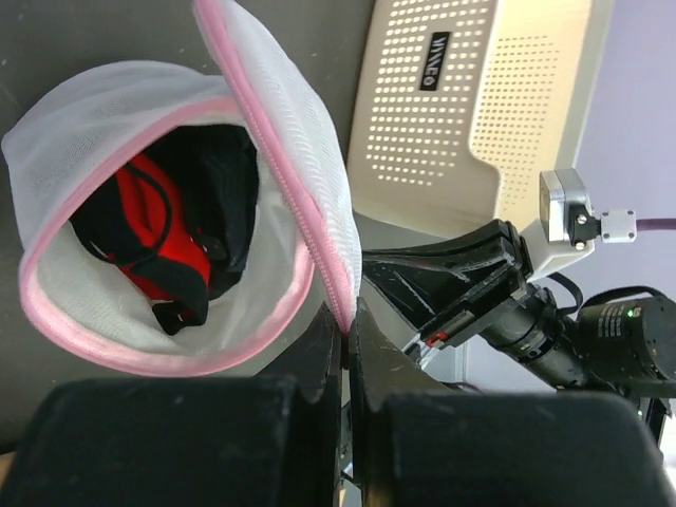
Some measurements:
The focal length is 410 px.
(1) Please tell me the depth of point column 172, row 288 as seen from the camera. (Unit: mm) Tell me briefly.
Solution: 225 millimeters from the camera.
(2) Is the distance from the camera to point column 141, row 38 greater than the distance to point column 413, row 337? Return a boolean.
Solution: false
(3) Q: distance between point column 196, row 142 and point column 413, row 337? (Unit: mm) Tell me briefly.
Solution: approx 600 millimeters
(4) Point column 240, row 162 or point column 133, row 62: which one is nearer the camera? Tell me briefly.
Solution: Closer: point column 240, row 162
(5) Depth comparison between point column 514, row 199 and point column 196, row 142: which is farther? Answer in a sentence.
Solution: Point column 514, row 199 is further.
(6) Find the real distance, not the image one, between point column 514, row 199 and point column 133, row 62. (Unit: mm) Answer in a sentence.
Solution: The distance is about 523 millimeters.
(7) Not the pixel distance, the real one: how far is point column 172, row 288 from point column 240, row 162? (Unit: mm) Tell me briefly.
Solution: About 79 millimeters apart.
